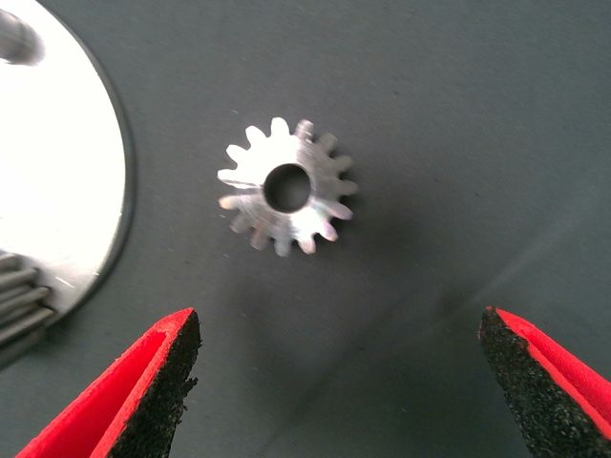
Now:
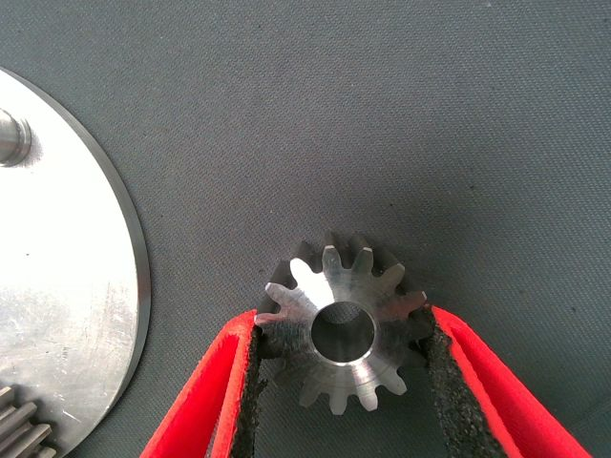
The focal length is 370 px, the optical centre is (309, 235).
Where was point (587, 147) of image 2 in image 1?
[485, 65]
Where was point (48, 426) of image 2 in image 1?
[45, 289]
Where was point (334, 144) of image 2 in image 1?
[288, 57]
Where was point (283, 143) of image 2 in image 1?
[246, 56]
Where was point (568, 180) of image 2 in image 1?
[471, 92]
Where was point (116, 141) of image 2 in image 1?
[108, 50]
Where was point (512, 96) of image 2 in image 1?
[427, 23]
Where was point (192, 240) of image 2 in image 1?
[171, 136]
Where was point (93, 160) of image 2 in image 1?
[88, 62]
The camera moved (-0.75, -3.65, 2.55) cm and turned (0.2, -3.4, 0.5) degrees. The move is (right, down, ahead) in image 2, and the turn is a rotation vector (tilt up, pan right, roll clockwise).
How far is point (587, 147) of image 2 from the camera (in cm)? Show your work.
Match in image 1: (485, 65)
Lens distortion: small
With the camera's turn undone = (485, 65) rotated by (-0.2, 3.4, -0.5) degrees = (511, 60)
Disparity in y = 60 - 147 = -87 px
Pixels from centre = 60 - 235 = -175 px
Depth = (focal length · move down - pixels from centre · move ahead) / disparity = (370 · (-3.65) - (-175) · 2.55) / (-87) = (-1350.5 - (-446.25)) / (-87) = -904.25 / (-87) = 10.4 cm
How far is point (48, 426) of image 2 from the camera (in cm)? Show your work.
Match in image 1: (45, 289)
Lens distortion: small
With the camera's turn undone = (45, 289) rotated by (-0.2, 3.4, -0.5) degrees = (77, 290)
Disparity in y = 290 - 426 = -136 px
Pixels from centre = 290 - 235 = 55 px
Depth = (focal length · move down - pixels from centre · move ahead) / disparity = (370 · (-3.65) - 55 · 2.55) / (-136) = (-1350.5 - 140.25) / (-136) = -1490.75 / (-136) = 11.0 cm
